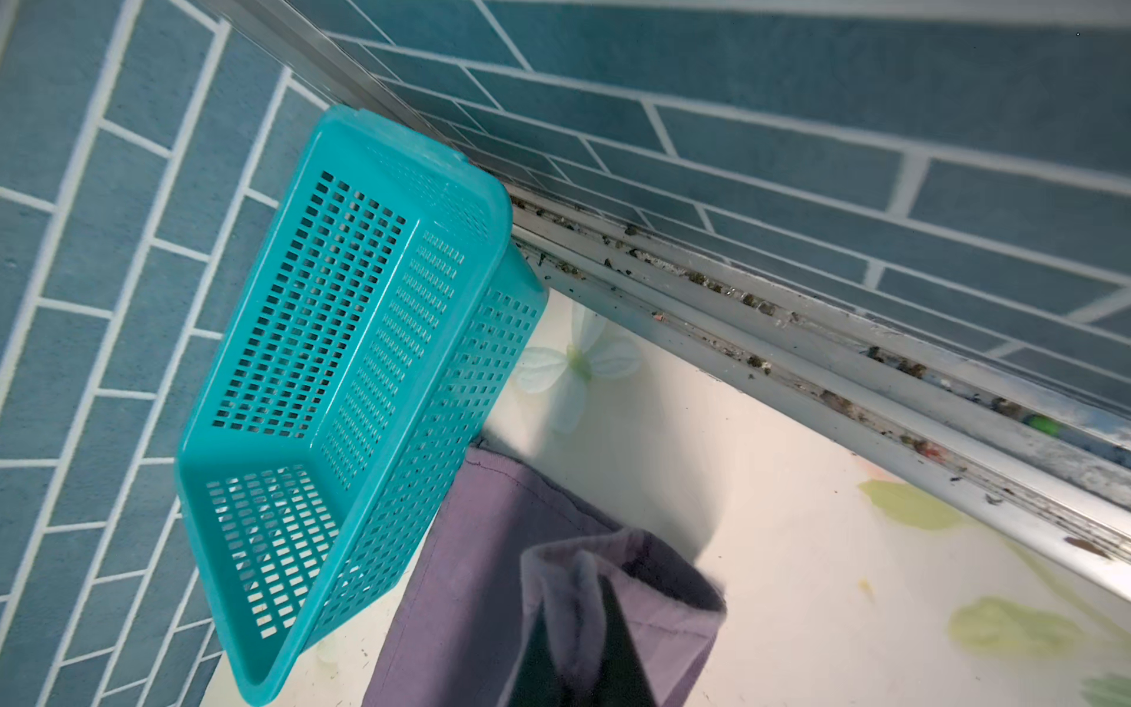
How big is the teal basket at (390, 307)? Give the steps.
True size ≈ 35.6 cm
Edge pixels: (229, 656), (459, 153)
Size in pixels = sqrt((459 - 229)^2 + (656 - 153)^2) = 553 px
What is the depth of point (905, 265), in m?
0.171
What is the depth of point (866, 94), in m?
0.104
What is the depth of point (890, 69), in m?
0.094
